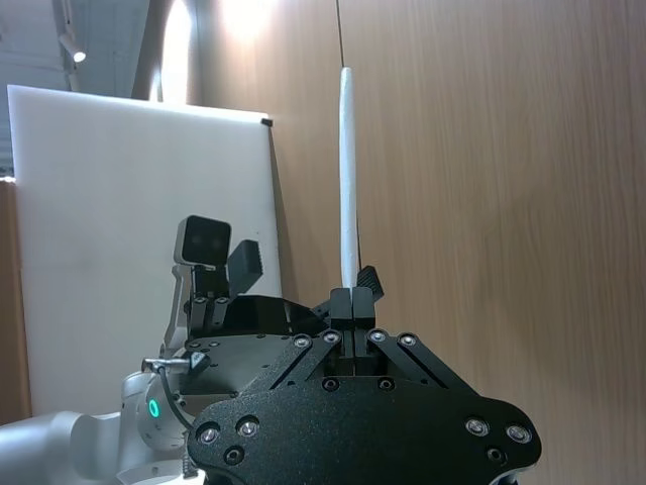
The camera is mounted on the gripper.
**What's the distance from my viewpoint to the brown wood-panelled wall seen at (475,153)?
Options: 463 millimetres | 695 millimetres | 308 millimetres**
463 millimetres

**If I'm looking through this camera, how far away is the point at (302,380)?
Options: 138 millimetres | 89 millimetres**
138 millimetres

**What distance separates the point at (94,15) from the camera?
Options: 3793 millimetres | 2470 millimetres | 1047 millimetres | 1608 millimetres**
2470 millimetres

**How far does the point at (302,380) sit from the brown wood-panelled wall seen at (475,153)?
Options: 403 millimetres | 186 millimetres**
403 millimetres

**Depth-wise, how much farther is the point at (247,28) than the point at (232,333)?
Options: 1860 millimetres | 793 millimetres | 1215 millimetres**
793 millimetres

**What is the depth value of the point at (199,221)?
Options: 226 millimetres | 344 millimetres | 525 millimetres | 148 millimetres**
344 millimetres

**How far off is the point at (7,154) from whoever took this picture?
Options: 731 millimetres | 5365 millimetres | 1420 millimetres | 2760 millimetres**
2760 millimetres

